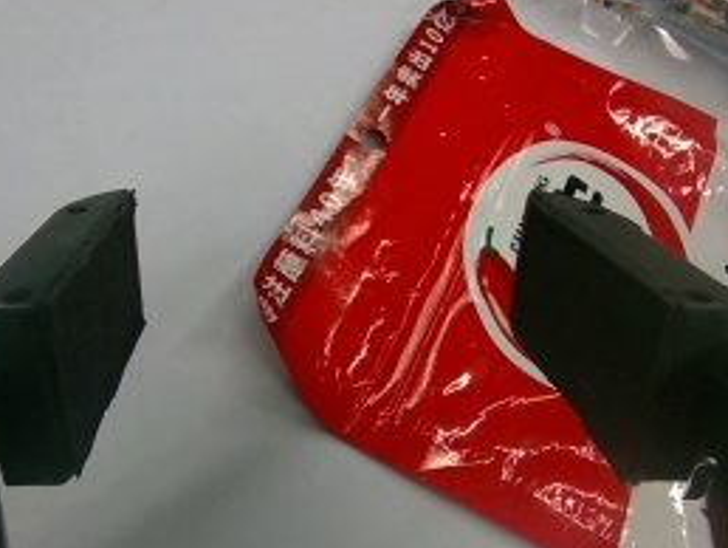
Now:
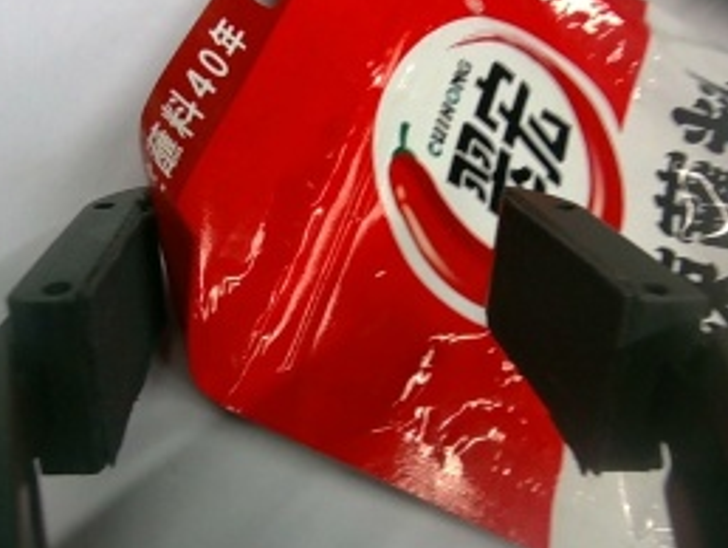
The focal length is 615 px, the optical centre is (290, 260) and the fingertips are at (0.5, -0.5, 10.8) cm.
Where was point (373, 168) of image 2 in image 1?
[463, 263]
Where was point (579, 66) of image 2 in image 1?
[650, 177]
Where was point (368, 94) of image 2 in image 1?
[459, 206]
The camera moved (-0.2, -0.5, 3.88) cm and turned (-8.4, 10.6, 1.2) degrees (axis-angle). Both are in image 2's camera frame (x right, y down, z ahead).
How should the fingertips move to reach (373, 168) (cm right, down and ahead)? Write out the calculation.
Same point in image 1: (463, 263)
Lens distortion: small
With the camera's turn undone = (463, 263) rotated by (8.4, -10.6, -1.2) degrees = (345, 171)
Shift in x = 345 - 373 = -28 px
Pixels from centre = 345 - 290 = 55 px
Depth = (focal length * move right - pixels from centre * move ahead) / shift = (615 * (-0.2) - 55 * 3.88) / (-28) = (-123 - 213.4) / (-28) = -336.4 / (-28) = 12.0 cm
Right of the camera = (x - centre x) * depth / focal length = (373 - 290) * 12.0 / 615 = 1.6 cm
Down from the camera = (y - centre y) * depth / focal length = (168 - 260) * 12.0 / 615 = -1.8 cm
From the fingertips = (right, down, depth) - fingertips = (1.6, -1.8, 12.0) - (0.5, -0.5, 10.8) = (1.1, -1.3, 1.2) cm
Would the fingertips close on that exact spot? no
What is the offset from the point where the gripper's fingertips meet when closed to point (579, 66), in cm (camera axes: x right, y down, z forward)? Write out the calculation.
Same point in image 1: (650, 177)
Lens distortion: small
With the camera's turn undone = (650, 177) rotated by (8.4, -10.6, -1.2) degrees = (516, 88)
Shift in x = 516 - 579 = -63 px
Pixels from centre = 516 - 290 = 226 px
Depth = (focal length * move right - pixels from centre * move ahead) / shift = (615 * (-0.2) - 226 * 3.88) / (-63) = (-123 - 876.88) / (-63) = -999.88 / (-63) = 15.9 cm
Right of the camera = (x - centre x) * depth / focal length = (579 - 290) * 15.9 / 615 = 7.5 cm
Down from the camera = (y - centre y) * depth / focal length = (66 - 260) * 15.9 / 615 = -5.0 cm
From the fingertips = (right, down, depth) - fingertips = (7.5, -5.0, 15.9) - (0.5, -0.5, 10.8) = (7.0, -4.5, 5.1) cm
Would the fingertips close on that exact spot? no
